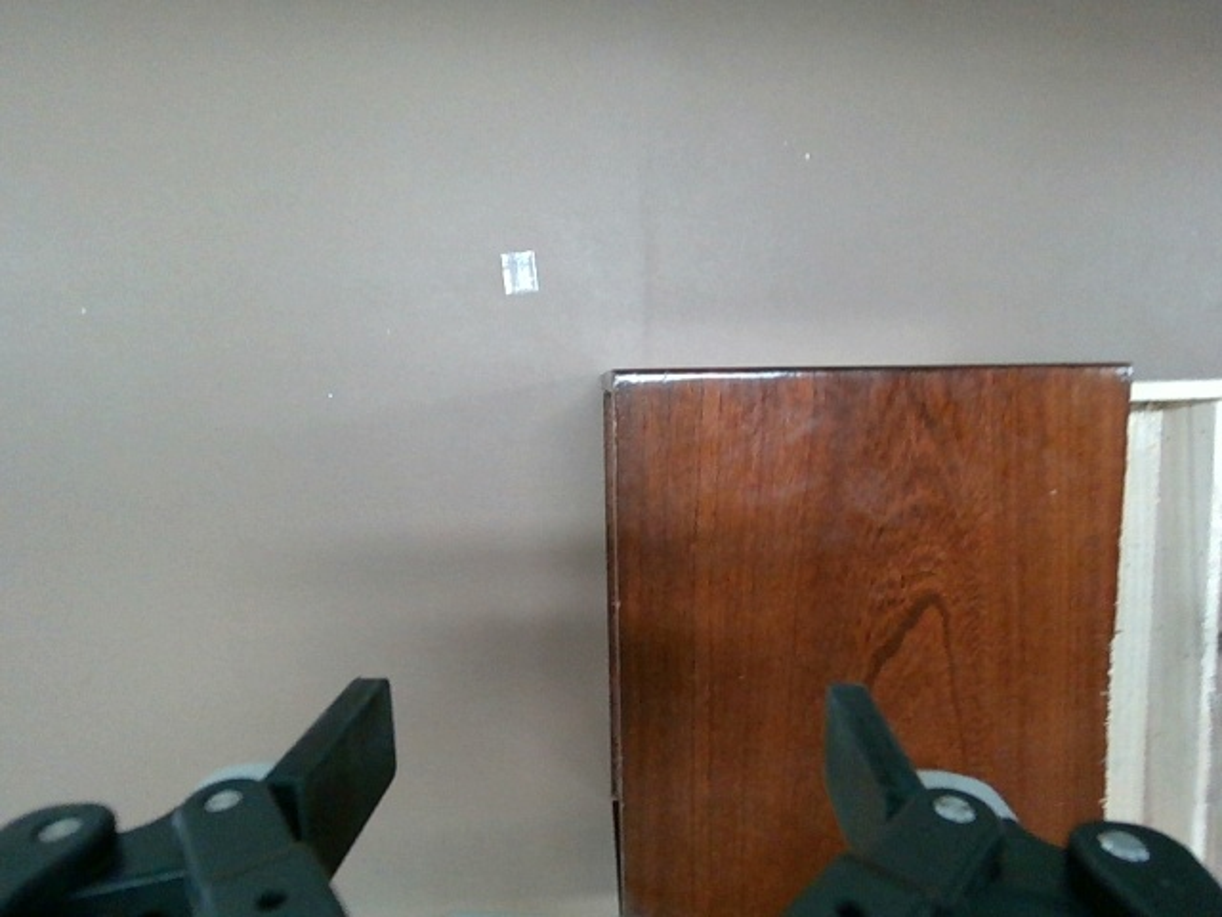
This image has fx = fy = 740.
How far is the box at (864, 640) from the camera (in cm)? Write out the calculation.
Physical size ≈ 25.7 cm
Edge pixels: (610, 644), (1113, 638)
Size in the image = sqrt((1113 - 610)^2 + (644 - 638)^2) = 503 px
Distance = focal length * physical size / size in the image = 740 * 25.7 / 503 = 37.8 cm
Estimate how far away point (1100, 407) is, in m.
0.362
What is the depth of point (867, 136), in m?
0.546
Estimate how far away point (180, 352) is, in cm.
53.9
